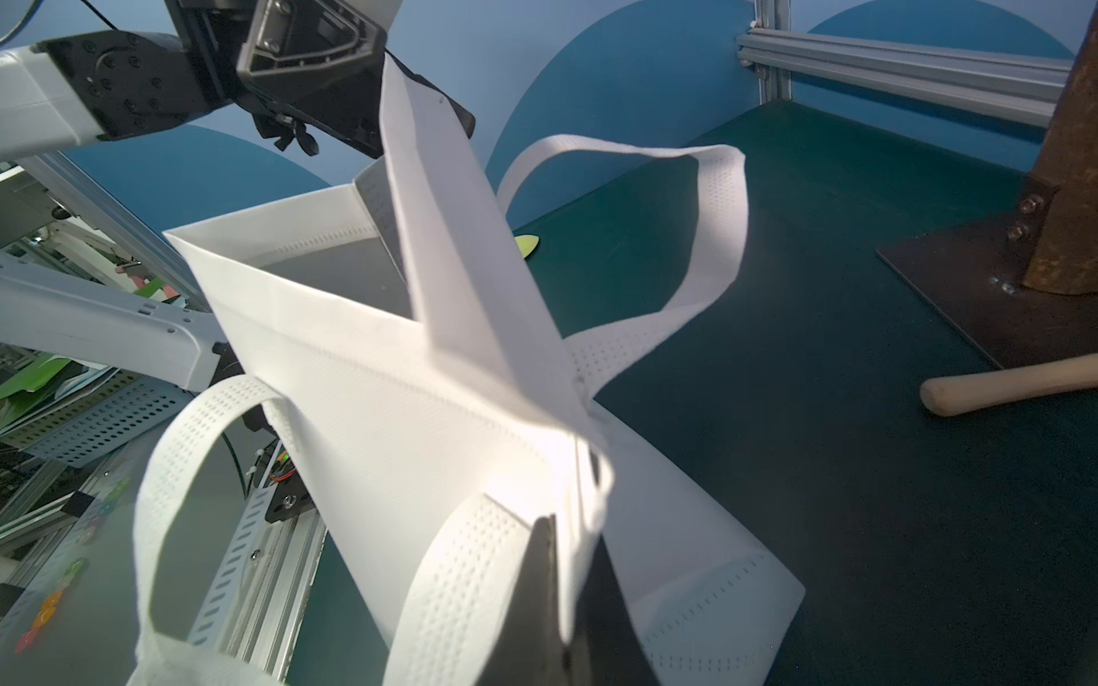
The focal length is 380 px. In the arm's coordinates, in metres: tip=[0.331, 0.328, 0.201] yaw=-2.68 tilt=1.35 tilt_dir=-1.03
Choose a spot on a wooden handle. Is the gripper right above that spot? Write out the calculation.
Wooden handle: at (951, 396)
Spot straight below the gripper: below the image
Gap right in the image ≈ 0.197 m
Gap up in the image ≈ 0.116 m
Image right, in the arm's axes = (cos(yaw), sin(yaw)) = (cos(-2.68), sin(-2.68)) = (-0.895, -0.445)
Image up, in the arm's axes = (-sin(yaw), cos(yaw)) = (0.445, -0.895)
Move = gap right * image right + gap up * image up = 0.197 * (-0.895, -0.445) + 0.116 * (0.445, -0.895) = (-0.125, -0.191) m
Target = tip + move = (0.331, 0.328) + (-0.125, -0.191) = (0.206, 0.137) m
Distance to move = sqrt((-0.125)^2 + (-0.191)^2) = 0.228 m
Lined up (within 0.02 m)? 0.228 >= 0.02, so no
